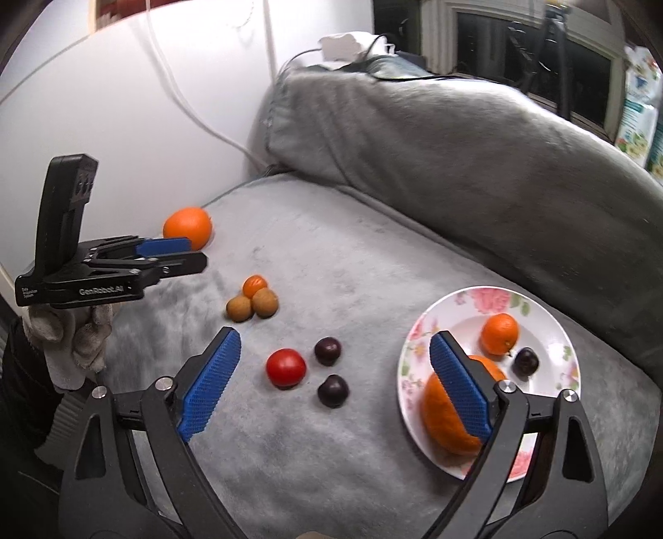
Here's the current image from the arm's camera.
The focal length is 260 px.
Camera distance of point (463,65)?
69.4 centimetres.
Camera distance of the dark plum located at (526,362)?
16.1 centimetres.
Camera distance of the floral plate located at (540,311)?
18.5 centimetres.
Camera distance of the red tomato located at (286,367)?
18.3 centimetres.
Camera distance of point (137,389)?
17.7 centimetres.
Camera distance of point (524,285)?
24.6 centimetres.
